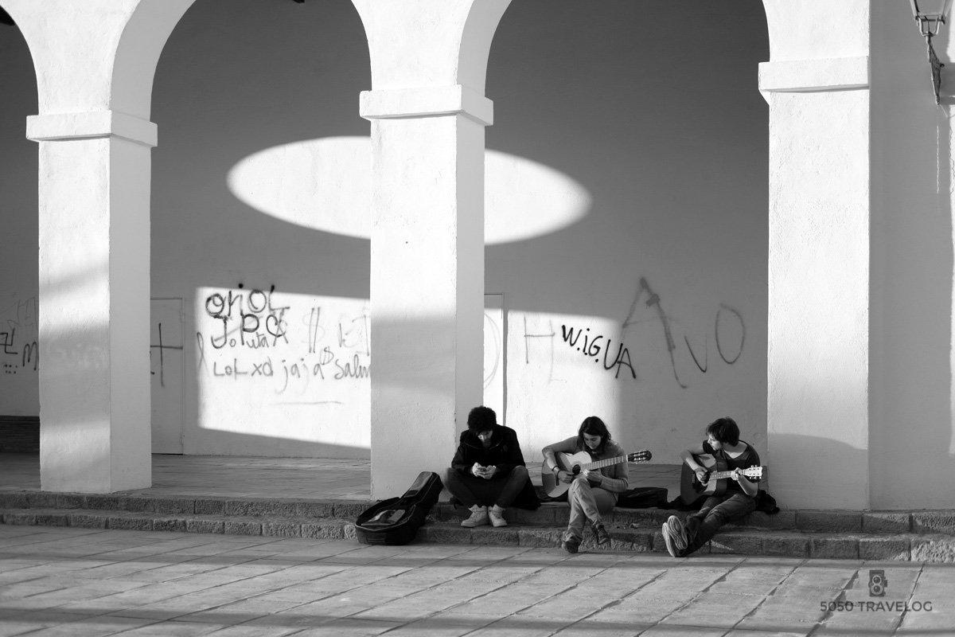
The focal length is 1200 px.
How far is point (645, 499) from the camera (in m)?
8.38
